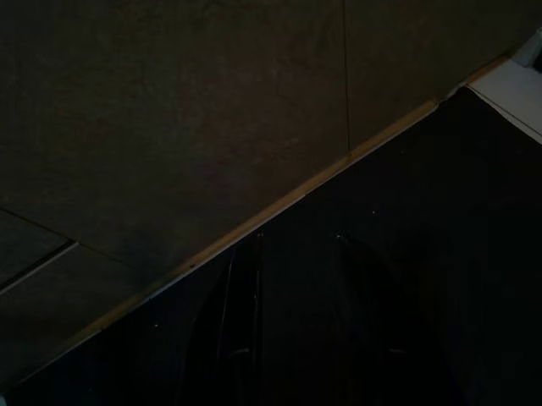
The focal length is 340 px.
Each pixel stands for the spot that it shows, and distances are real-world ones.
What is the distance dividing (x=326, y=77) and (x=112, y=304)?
64.9 cm

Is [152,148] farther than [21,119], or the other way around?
[152,148]

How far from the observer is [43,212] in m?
0.469

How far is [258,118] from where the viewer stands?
55.1 centimetres

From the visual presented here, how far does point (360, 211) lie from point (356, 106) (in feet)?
0.728

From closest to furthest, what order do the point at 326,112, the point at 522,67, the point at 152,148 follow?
1. the point at 152,148
2. the point at 326,112
3. the point at 522,67

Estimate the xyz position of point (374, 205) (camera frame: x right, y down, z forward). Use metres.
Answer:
(0.225, 0.021, 0.747)

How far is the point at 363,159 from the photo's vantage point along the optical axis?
2.645ft

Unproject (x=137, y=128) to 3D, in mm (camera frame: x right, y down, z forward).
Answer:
(-172, -87, 445)

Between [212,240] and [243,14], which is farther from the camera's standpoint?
[212,240]

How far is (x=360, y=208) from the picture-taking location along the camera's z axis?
0.748 meters

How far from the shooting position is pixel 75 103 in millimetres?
381

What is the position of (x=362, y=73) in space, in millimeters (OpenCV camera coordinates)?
(157, -211, 595)

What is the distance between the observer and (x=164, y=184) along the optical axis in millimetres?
549

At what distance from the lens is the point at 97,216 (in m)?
0.526

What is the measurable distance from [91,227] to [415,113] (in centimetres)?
73.7

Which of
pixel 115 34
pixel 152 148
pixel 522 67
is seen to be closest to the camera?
pixel 115 34

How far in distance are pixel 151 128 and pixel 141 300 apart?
1.498ft

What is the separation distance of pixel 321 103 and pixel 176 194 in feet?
0.965

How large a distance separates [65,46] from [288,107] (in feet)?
1.064

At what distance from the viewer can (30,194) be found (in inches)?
17.20

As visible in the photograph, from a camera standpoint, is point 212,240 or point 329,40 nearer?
point 329,40

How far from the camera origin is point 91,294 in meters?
0.690
